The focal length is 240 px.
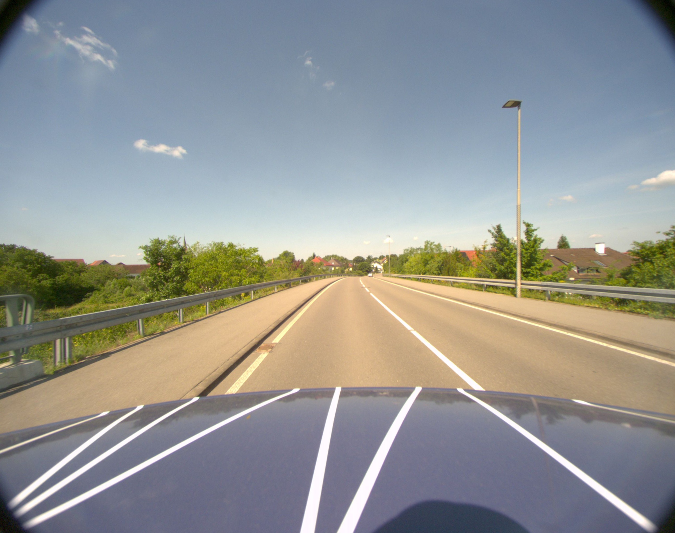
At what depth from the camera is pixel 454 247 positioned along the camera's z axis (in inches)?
1141

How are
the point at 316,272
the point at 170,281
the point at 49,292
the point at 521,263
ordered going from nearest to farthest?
the point at 521,263, the point at 170,281, the point at 316,272, the point at 49,292

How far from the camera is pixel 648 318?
594 cm

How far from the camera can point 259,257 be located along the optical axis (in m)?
16.1

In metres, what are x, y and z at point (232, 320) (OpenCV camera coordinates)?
(-3.36, 1.62, 7.46)

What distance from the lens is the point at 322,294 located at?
15177mm

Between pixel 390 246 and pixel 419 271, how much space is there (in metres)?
20.6

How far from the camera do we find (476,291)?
1348cm

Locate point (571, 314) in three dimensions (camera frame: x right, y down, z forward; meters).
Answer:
(6.76, 1.33, 6.89)

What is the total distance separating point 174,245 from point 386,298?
47.1ft

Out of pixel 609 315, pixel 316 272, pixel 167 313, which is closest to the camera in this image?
pixel 167 313

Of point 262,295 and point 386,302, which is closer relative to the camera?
point 386,302

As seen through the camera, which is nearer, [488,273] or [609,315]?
[609,315]

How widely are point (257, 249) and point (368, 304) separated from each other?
33.6 feet

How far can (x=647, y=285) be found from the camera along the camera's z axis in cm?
690

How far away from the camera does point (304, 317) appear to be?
324 inches

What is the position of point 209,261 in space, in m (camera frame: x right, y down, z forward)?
(-8.39, -0.50, 15.42)

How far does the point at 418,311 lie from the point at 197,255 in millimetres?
16175

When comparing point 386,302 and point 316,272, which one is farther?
point 316,272

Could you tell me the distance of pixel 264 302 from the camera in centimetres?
1136

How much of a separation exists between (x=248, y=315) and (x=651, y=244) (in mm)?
15961

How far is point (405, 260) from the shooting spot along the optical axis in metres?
37.0

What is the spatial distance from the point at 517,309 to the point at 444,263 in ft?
50.0
